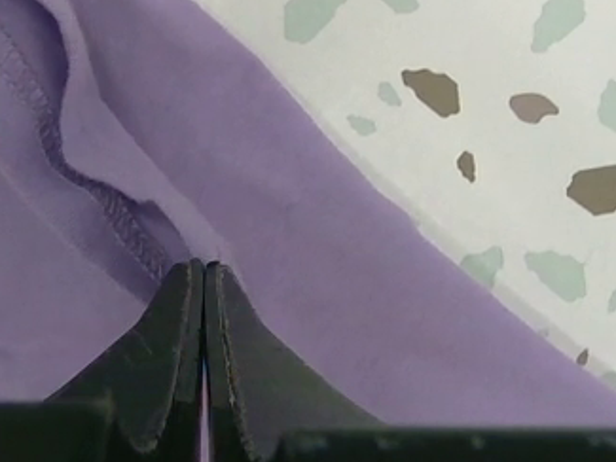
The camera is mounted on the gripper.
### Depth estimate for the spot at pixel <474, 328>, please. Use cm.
The camera sees the spot at pixel <474, 328> at a depth of 22.0cm.

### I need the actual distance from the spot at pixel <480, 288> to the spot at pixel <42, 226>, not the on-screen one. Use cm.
Between the spot at pixel <480, 288> and the spot at pixel <42, 226>, the distance is 12.3cm.

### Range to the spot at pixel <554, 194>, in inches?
From the lens, the spot at pixel <554, 194> is about 8.9in away.

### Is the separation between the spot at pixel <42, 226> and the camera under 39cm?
yep

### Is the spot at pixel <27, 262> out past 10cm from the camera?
yep

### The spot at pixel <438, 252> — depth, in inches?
From the lens, the spot at pixel <438, 252> is about 8.5in away.

